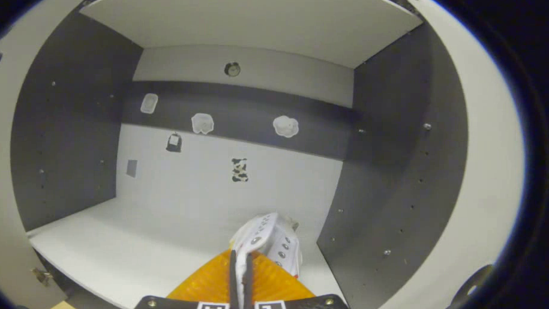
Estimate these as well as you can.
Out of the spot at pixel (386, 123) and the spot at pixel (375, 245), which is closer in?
The spot at pixel (375, 245) is closer to the camera.
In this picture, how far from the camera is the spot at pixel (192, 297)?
Looks like 62 millimetres.
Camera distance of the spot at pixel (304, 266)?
It's 286 millimetres away.
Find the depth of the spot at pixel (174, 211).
I'd estimate 359 millimetres.
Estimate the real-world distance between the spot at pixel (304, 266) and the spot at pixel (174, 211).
~298 millimetres
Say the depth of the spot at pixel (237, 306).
Its depth is about 60 millimetres.
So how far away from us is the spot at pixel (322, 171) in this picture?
Looks like 378 millimetres.
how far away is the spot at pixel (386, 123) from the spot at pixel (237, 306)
Close to 281 millimetres.
